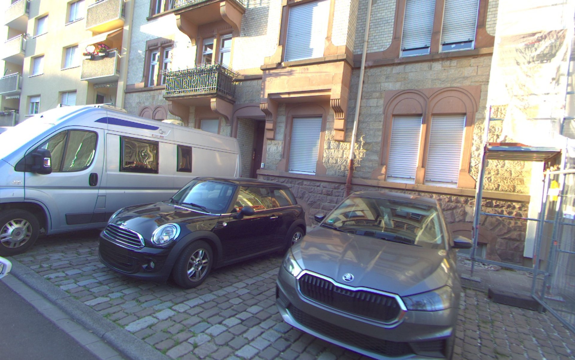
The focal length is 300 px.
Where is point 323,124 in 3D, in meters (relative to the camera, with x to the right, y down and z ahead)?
(1.10, -1.94, 9.34)

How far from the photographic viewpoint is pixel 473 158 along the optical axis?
719 centimetres

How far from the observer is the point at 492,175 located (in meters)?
6.98

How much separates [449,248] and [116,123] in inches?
226

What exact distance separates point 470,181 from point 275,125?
237 inches

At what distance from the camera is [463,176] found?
728cm

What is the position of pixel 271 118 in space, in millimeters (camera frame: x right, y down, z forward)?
(-576, -2259, 10074)

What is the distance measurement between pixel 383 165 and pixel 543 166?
3452mm

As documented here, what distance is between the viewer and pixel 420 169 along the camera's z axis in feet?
25.6

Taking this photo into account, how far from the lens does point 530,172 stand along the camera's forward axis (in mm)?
6623

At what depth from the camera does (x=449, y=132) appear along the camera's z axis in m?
7.66

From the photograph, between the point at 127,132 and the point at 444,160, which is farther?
the point at 444,160

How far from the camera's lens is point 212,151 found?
750 cm

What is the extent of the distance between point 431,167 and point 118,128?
24.2 feet

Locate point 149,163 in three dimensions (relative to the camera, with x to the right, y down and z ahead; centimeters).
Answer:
(-303, -52, 644)

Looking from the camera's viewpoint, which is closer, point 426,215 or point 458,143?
point 426,215

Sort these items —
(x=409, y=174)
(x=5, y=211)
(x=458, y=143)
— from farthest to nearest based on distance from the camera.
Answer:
(x=409, y=174) → (x=458, y=143) → (x=5, y=211)

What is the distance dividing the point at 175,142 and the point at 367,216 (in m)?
4.45

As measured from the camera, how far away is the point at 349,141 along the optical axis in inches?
348

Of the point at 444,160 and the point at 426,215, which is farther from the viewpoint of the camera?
the point at 444,160

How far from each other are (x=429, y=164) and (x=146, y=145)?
6.91m

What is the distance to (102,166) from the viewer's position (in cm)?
525

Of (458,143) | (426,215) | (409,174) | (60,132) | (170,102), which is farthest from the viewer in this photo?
(170,102)
